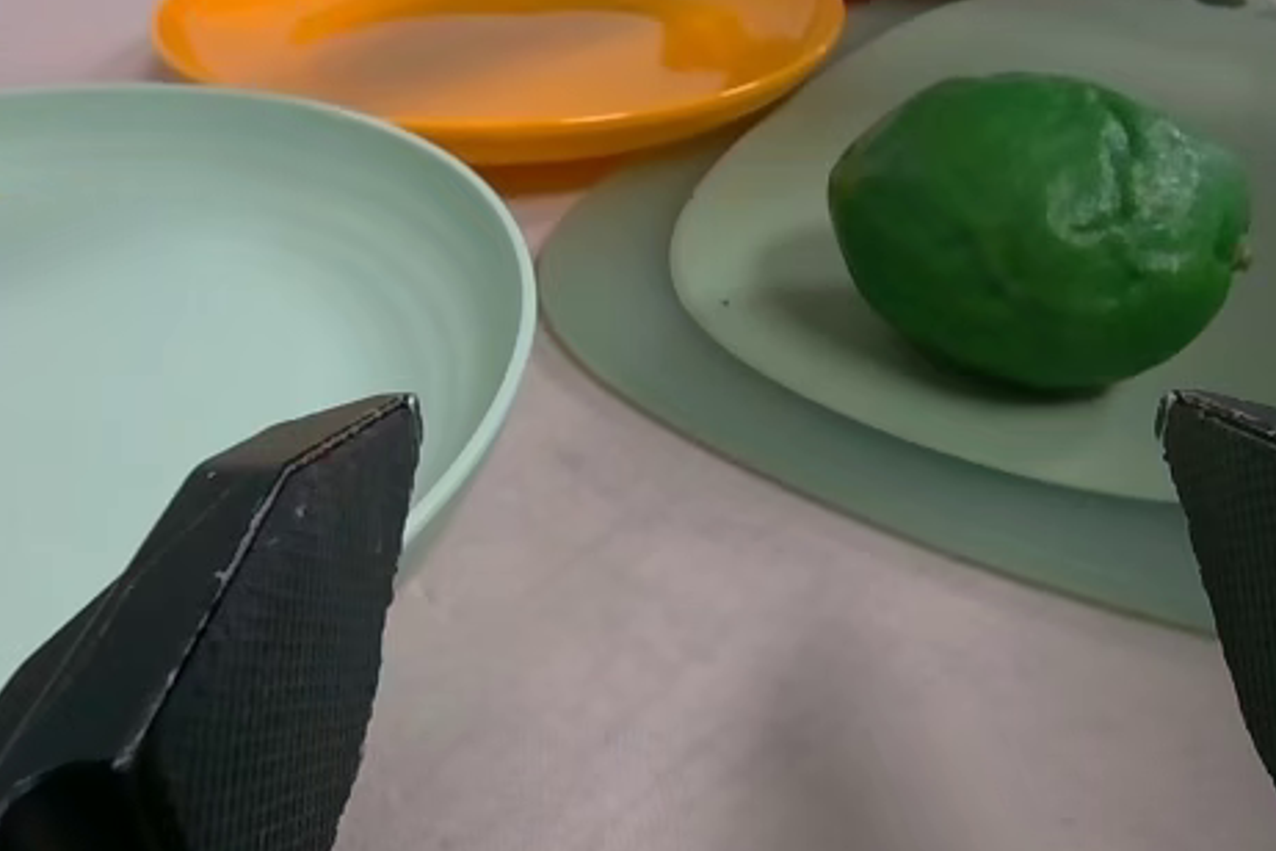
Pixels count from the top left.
Width of the fruit please. In cm, please. Roughly is fine. Best guess: 6 cm.
How far does the fruit lie from the point of view of this shot? In cm, please. Roughly is fine. The camera is 16 cm from the fruit.
